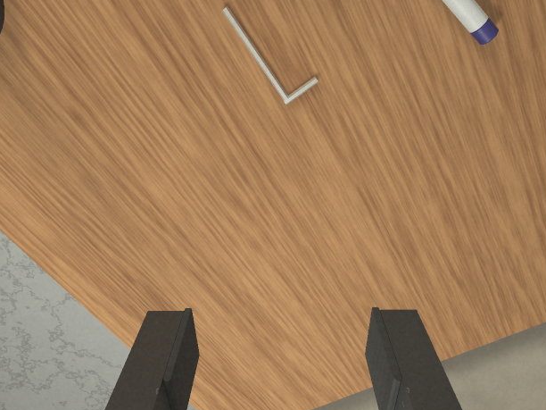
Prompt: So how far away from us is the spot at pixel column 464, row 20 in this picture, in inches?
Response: 10.1 inches

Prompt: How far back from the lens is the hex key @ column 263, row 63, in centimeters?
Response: 27.8 centimeters

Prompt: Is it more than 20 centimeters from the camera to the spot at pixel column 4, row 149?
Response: yes

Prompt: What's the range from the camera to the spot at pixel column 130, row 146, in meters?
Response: 0.315 meters

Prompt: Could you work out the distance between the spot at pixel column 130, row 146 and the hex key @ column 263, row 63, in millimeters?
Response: 137 millimeters

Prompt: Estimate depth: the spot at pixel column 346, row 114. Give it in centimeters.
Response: 30.1 centimeters

